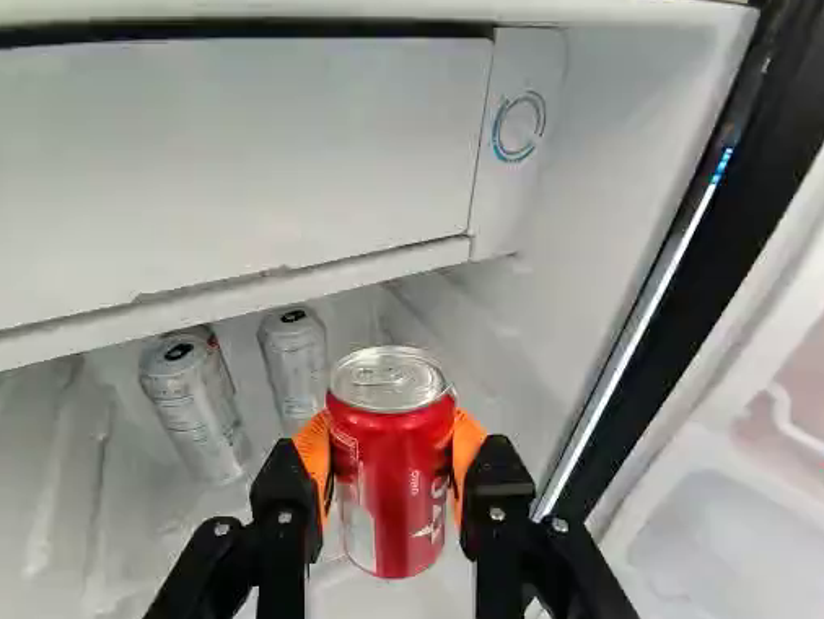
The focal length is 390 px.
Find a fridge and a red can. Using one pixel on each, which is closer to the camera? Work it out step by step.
Fridge: at (595, 179), depth ≈ 22.9 cm
Red can: at (388, 399), depth ≈ 16.0 cm
Compare the depths: 16.0 < 22.9
Closer to the camera: red can
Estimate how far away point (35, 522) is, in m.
0.278
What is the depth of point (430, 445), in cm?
16.2
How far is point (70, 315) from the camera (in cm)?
18.7
